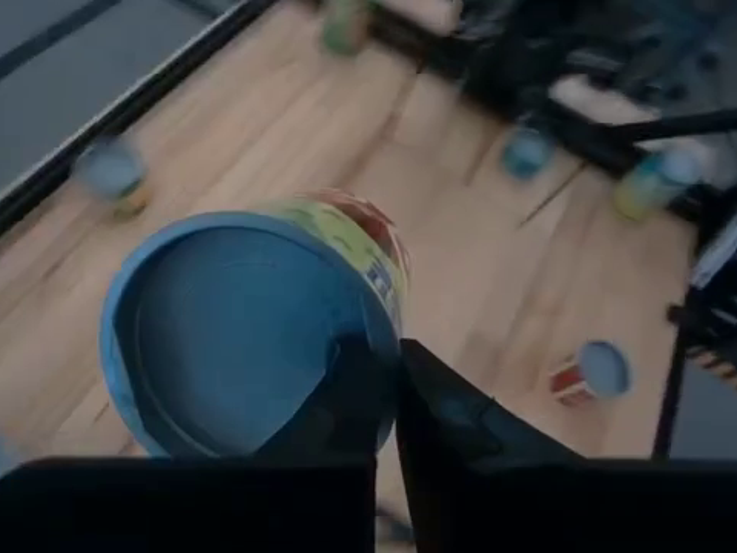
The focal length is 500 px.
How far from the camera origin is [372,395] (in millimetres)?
78

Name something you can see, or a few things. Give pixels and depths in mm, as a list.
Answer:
- can (241, 346): 115 mm

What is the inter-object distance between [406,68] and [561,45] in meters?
0.272

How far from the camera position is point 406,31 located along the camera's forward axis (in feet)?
2.574

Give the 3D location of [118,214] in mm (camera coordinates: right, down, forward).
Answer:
(-274, -68, 532)

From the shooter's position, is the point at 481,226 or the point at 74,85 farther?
the point at 74,85

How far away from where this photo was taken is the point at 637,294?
2.206 ft

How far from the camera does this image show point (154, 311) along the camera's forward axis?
115 mm

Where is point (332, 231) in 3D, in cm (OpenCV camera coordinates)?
(-0.8, -1.0, 10.7)

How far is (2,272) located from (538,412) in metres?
0.582

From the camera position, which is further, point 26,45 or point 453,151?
point 26,45

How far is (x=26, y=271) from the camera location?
1.596 ft

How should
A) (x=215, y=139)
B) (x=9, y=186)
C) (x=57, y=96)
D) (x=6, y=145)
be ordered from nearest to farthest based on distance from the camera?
(x=9, y=186)
(x=215, y=139)
(x=6, y=145)
(x=57, y=96)

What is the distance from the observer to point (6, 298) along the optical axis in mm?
470

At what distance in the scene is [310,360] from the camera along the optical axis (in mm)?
114

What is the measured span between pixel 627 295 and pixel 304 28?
0.600m

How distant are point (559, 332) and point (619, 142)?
0.338 meters

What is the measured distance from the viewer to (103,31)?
181.9cm
